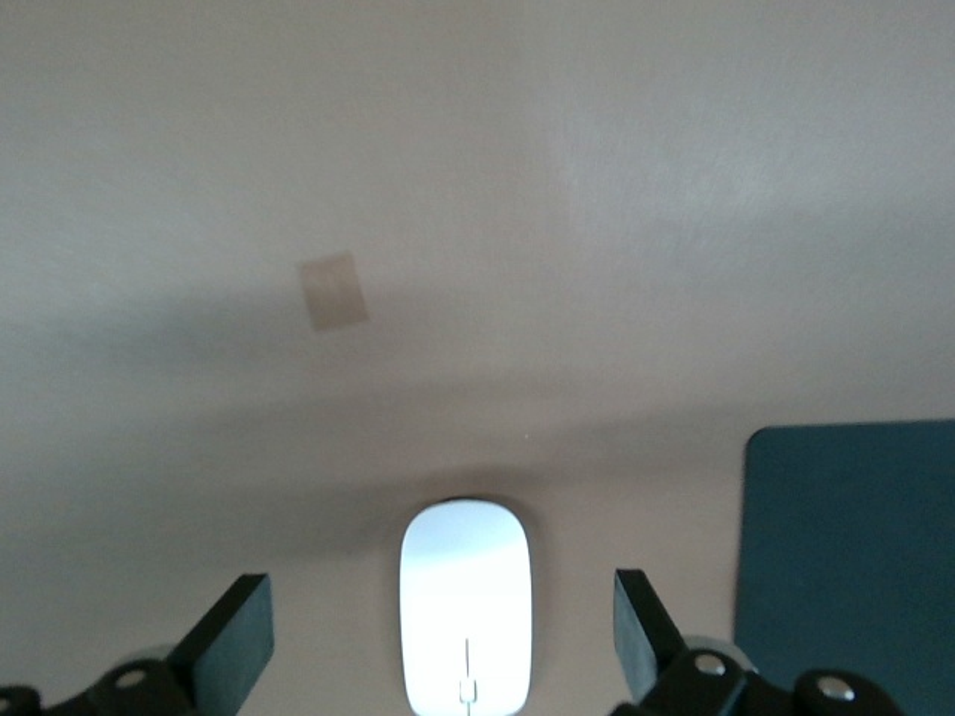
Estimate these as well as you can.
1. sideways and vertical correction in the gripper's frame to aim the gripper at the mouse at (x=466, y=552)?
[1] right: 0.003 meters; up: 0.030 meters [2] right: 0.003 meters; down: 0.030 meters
2
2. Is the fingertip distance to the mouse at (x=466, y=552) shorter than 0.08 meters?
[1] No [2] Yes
1
